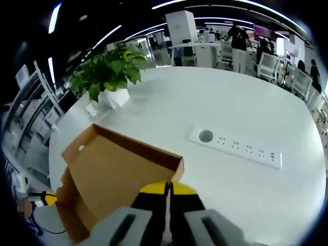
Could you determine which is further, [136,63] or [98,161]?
[136,63]

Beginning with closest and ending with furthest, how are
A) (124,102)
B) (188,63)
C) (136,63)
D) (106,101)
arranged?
(136,63) → (106,101) → (124,102) → (188,63)

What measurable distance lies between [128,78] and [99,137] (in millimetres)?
296

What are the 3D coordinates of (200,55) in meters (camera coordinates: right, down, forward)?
(0.827, -1.996, 2.217)

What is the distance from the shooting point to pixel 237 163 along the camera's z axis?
0.213 meters

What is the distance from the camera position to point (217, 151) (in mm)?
249

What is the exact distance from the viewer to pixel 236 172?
7.91 inches

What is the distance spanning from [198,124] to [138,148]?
0.667 feet

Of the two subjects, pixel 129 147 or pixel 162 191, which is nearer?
pixel 162 191

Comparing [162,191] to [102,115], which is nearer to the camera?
[162,191]

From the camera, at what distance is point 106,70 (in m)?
0.330

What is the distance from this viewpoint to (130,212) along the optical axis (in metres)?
0.053

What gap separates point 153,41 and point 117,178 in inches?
255.22

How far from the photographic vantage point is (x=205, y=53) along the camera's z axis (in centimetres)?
208.5

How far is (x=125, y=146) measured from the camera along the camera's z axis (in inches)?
8.33

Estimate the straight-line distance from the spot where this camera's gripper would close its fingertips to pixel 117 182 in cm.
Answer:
11.5

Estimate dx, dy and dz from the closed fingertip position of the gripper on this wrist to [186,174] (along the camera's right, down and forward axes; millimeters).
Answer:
(29, 43, 102)

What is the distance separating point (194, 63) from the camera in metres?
3.236

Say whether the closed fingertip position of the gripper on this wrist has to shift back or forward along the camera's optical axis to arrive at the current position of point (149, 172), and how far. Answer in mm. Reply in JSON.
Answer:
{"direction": "forward", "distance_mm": 42}

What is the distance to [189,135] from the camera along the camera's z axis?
30.0 centimetres

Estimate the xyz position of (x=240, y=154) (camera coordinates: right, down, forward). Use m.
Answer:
(0.185, 0.056, 0.226)

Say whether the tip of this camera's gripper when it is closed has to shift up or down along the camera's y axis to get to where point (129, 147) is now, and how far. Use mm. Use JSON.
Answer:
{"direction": "up", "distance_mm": 24}

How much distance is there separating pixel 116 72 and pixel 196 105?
1.047 feet

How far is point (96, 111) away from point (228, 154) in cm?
68.6

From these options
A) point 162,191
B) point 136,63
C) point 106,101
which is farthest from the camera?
point 106,101

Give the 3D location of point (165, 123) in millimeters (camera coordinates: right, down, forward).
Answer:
(-10, -28, 351)

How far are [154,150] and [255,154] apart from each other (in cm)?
25.6
